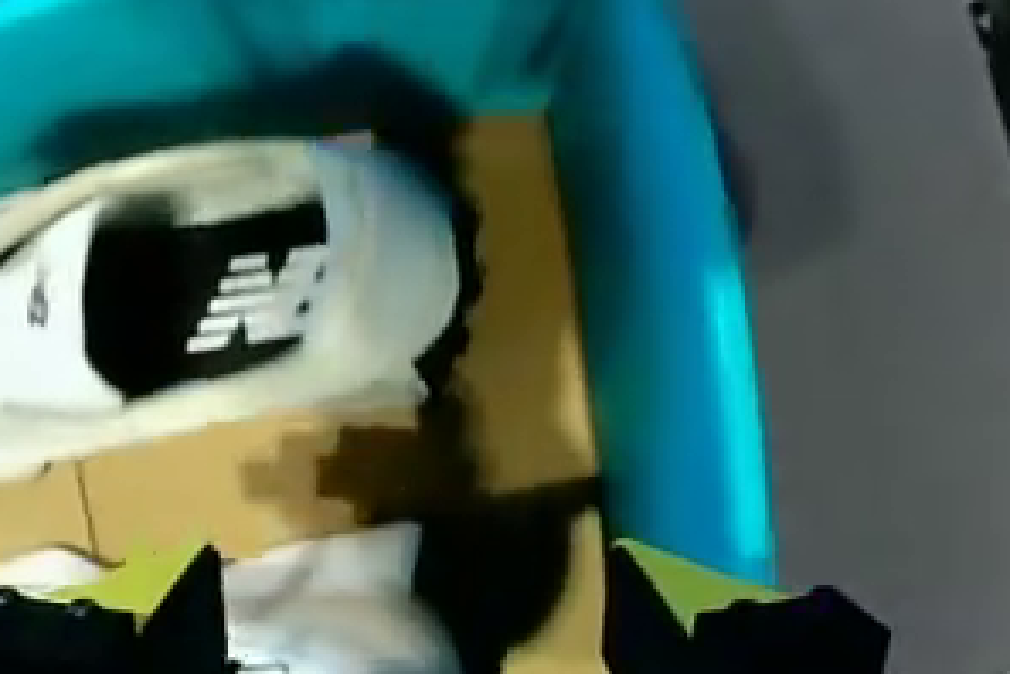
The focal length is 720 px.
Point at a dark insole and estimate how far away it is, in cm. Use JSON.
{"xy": [188, 301], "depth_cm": 23.1}
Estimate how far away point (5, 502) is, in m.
0.27
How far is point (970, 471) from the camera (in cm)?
25.4
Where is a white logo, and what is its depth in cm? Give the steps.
Pixel: (263, 308)
Edges: (250, 258), (262, 342)
Apparent size = sqrt((262 - 250)^2 + (342 - 258)^2) = 85 px
Actual size ≈ 2.8 cm
Depth = focal length * actual size / apparent size = 720 * 2.8 / 85 = 23.7 cm
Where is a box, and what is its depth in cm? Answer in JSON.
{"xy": [413, 11], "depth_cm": 18.1}
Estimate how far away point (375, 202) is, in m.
0.15
